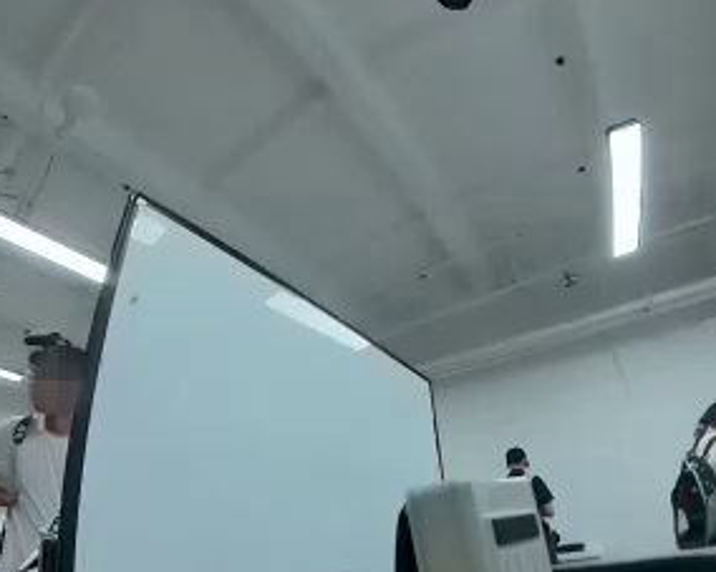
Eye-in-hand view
<question>Does the spot at (616, 492) sit beyond the 4.6 m mark from the camera? Write 1 for yes and 0 for no.</question>
<answer>0</answer>
<question>Which of the spot at (86, 505) and the spot at (583, 394) is at the front, depth-wise?</question>
<answer>The spot at (86, 505).</answer>
<question>How far apart, point to point, are the spot at (215, 409) and the spot at (616, 492), in metres?</question>
<answer>4.02 m.</answer>
<question>please estimate depth for the spot at (588, 122)
Measure in metres.</question>
<answer>2.50 m.</answer>
<question>Give me the depth of the spot at (576, 172). Measure in metres.</question>
<answer>2.80 m.</answer>
<question>depth from camera for the spot at (215, 409)
Measure in metres.</question>
<answer>0.61 m.</answer>
<question>So how far away from us is the spot at (475, 180) in this picture, in metres?</question>
<answer>2.86 m.</answer>
<question>distance from the spot at (588, 122) to the spot at (583, 394), in metres?</question>
<answer>2.55 m.</answer>
